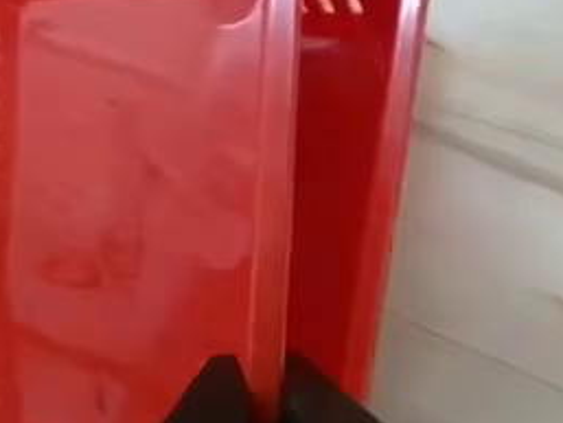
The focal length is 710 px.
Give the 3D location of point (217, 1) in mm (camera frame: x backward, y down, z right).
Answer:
(-176, -51, -16)

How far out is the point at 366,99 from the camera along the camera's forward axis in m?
0.186

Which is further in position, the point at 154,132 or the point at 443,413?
the point at 443,413

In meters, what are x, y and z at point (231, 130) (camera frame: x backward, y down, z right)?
(-0.176, -0.020, -0.013)

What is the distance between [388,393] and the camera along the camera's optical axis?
21.7 cm

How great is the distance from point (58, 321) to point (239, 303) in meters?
0.051

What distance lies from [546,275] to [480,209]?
2.5cm

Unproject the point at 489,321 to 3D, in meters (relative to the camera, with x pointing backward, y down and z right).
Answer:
(-0.212, 0.032, 0.058)

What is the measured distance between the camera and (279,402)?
8.7 centimetres

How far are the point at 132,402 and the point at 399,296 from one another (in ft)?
0.283

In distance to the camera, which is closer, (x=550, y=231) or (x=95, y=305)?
(x=95, y=305)

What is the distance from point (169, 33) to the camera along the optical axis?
0.178 m

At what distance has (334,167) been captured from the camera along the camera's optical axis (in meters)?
0.187

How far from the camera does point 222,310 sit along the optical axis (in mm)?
177

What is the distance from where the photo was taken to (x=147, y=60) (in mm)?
179

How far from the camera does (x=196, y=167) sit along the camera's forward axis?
6.99 inches

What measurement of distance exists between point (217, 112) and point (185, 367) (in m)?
0.065

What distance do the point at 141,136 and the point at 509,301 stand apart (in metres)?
0.114

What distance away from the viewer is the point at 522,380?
0.687ft

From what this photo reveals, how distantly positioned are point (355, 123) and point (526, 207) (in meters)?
0.060

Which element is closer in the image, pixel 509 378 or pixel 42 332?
pixel 42 332
